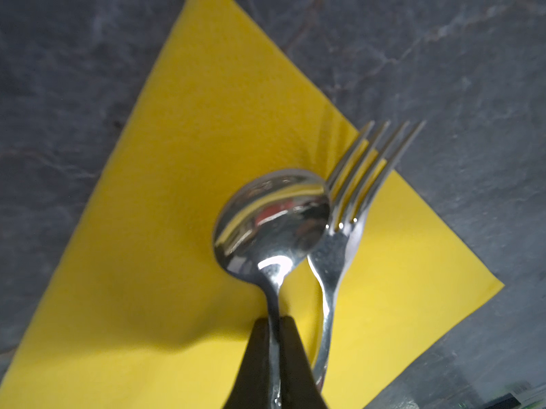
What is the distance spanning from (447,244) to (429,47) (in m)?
0.084

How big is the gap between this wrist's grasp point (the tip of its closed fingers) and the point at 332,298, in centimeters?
3.0

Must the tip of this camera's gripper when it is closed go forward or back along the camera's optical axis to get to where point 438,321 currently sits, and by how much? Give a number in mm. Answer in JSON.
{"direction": "forward", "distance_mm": 50}

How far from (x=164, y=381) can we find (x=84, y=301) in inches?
1.96

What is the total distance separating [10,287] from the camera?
0.199ft

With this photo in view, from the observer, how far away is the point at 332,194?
7.5 cm

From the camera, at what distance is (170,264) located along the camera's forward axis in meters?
0.071

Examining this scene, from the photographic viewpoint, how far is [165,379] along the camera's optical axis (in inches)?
3.71

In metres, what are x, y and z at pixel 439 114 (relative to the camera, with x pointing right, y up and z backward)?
(0.054, 0.028, -0.076)

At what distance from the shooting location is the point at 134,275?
0.226 ft

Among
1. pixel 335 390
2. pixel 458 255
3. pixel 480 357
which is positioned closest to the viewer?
pixel 458 255

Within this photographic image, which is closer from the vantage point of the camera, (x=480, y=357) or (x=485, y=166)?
(x=485, y=166)

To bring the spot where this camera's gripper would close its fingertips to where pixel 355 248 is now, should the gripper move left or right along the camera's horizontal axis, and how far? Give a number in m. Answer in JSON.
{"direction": "right", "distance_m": 0.032}

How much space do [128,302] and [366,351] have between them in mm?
127

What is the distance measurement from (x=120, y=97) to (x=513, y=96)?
0.404 ft

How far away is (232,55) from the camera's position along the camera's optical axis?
51 mm

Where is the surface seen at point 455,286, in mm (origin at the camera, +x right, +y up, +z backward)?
(102, -43, -131)

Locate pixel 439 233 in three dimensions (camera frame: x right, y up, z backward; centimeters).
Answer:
(7.4, -1.2, -10.5)

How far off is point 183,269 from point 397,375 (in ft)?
0.578

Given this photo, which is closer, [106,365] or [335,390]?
[106,365]

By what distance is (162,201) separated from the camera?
0.201ft

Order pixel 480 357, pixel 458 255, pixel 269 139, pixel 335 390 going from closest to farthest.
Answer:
pixel 269 139 → pixel 458 255 → pixel 335 390 → pixel 480 357

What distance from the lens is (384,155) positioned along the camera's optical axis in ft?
0.246

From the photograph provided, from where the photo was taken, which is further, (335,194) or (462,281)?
(462,281)

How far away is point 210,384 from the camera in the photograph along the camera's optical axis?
0.105 meters

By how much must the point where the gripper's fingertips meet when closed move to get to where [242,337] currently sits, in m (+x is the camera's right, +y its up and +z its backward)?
(-0.010, -0.002, -0.001)
